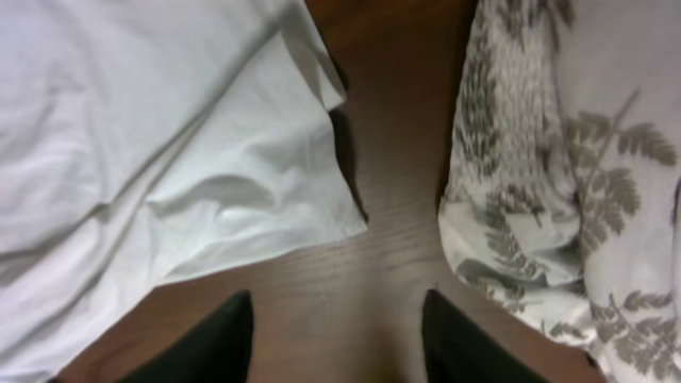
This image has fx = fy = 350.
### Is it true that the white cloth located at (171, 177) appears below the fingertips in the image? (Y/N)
N.

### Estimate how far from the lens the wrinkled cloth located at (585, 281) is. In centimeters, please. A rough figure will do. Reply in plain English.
The wrinkled cloth located at (585, 281) appears at a camera distance of 19 cm.

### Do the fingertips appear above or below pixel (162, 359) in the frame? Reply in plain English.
The fingertips appear above pixel (162, 359) in the frame.

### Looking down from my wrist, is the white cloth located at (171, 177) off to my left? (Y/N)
Y

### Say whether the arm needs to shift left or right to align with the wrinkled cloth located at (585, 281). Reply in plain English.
The wrinkled cloth located at (585, 281) lies to the gripper's right.

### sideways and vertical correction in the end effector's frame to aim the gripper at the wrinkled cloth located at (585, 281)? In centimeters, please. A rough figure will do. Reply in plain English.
The sideways and vertical offset from the gripper's axis to the wrinkled cloth located at (585, 281) is 14 cm to the right and 5 cm down.

